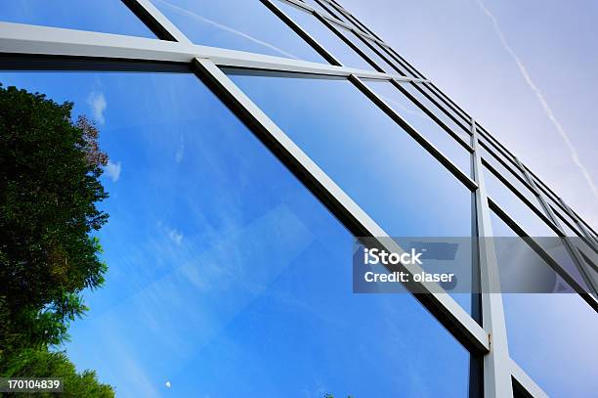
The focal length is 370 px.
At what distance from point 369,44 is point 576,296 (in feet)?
21.8

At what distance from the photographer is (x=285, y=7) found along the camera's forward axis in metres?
5.34

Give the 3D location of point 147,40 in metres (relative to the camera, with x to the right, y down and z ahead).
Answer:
(-0.74, -0.77, 1.81)

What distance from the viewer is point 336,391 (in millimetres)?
1425

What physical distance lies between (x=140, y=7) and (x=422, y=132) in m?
3.37

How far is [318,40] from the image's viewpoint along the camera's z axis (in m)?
4.94

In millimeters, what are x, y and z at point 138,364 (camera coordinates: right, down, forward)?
(-537, 552, 1239)

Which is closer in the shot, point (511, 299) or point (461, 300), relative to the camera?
point (461, 300)

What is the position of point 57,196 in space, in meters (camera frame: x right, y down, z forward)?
(-1.02, -0.01, 1.57)

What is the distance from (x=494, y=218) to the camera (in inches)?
140

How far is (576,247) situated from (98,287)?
638cm

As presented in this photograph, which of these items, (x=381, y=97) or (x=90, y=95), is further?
(x=381, y=97)

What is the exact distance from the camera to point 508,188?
18.5 ft

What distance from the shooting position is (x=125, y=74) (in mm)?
1664

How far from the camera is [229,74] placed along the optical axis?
6.93 ft

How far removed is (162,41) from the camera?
189cm

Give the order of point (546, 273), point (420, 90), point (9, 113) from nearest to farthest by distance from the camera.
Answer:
point (9, 113) → point (546, 273) → point (420, 90)

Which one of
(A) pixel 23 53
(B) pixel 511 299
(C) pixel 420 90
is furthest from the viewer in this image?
(C) pixel 420 90

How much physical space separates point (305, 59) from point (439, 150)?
1822mm

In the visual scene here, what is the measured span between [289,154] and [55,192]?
1.03m

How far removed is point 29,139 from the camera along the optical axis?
154 cm

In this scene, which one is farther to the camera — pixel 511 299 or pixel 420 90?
pixel 420 90

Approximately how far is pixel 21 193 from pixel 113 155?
352mm
